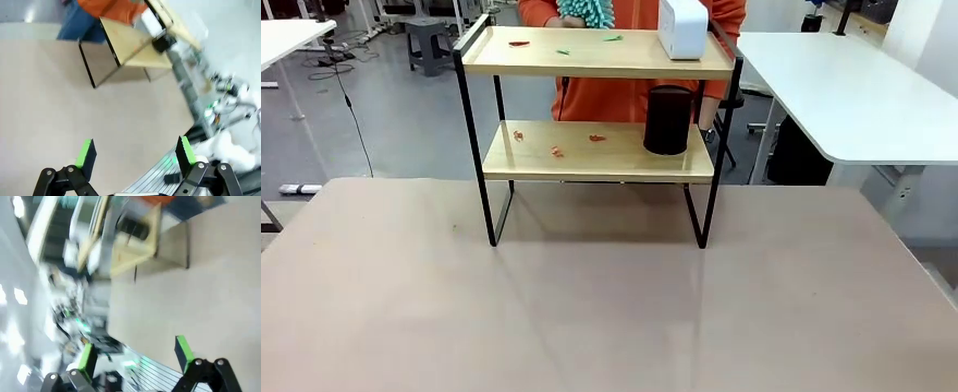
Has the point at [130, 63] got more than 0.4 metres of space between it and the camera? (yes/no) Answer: yes
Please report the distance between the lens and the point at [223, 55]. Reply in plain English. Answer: Looks like 3.04 metres.
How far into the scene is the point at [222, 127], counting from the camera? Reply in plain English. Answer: I'd estimate 2.27 metres.
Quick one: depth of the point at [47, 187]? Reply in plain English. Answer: 0.07 metres or so.
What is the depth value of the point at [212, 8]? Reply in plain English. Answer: The depth is 2.50 metres.
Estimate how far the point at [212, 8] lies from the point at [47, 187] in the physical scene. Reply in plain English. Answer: That's roughly 3.72 metres.
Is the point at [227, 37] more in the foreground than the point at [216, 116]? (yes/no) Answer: no
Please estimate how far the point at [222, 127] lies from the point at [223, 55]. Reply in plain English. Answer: About 1.91 metres apart.
